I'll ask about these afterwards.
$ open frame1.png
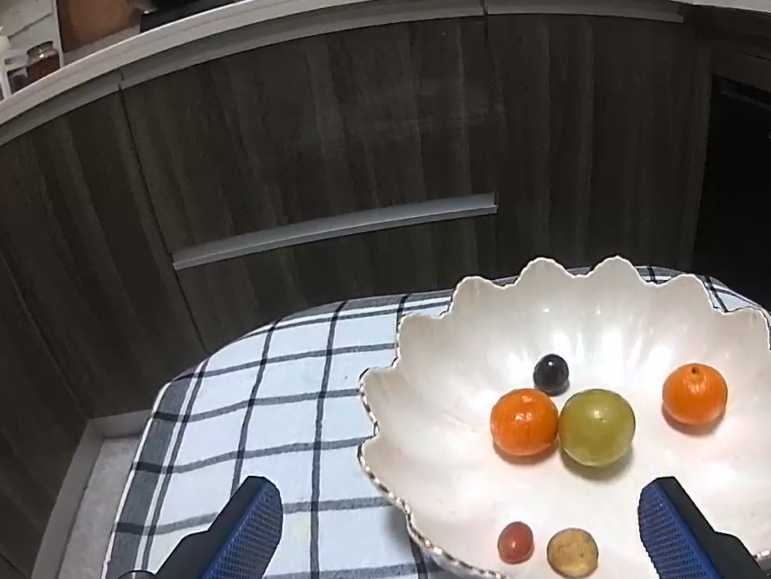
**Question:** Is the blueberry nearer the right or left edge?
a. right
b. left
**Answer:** a.

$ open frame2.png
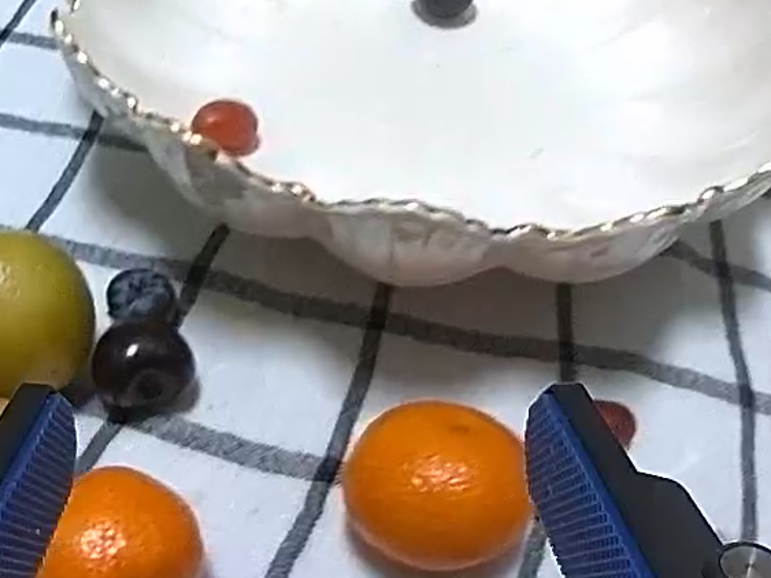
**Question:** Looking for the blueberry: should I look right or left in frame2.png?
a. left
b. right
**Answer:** a.

